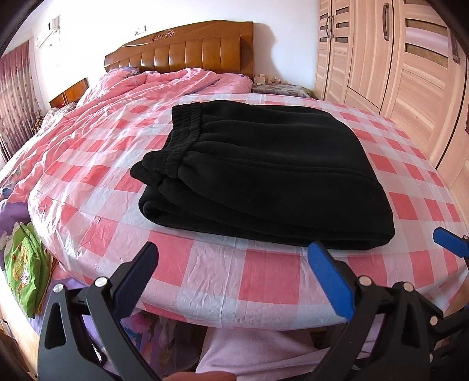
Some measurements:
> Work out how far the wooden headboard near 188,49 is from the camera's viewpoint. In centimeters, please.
129.0
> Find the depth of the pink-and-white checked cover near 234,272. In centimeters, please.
16.5
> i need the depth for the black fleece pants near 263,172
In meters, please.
0.164
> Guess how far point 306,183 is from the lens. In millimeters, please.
155
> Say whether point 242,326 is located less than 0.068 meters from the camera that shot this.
No
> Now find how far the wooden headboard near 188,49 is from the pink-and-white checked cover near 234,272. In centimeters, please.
188.0
